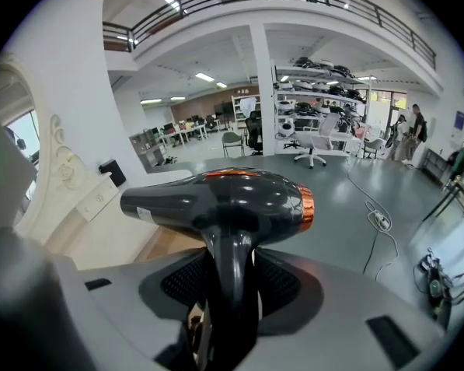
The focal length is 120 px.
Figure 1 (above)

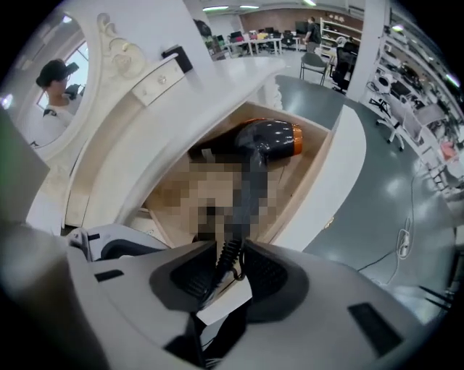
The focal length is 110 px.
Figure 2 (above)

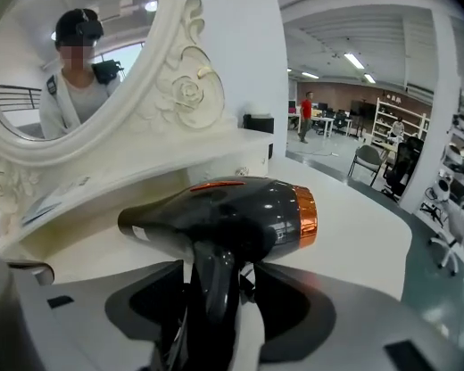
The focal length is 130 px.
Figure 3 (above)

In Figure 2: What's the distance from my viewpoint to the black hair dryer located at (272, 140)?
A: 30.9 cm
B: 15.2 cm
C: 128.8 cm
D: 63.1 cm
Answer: B
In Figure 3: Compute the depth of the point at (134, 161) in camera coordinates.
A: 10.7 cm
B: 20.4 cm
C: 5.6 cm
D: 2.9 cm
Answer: B
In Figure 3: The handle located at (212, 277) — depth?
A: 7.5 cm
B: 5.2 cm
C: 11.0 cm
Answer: A
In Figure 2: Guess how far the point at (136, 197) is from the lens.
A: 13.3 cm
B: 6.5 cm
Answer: A
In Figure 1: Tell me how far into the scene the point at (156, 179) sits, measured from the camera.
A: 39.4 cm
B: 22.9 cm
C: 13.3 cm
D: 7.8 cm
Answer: A
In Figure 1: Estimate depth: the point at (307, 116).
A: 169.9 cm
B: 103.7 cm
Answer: A
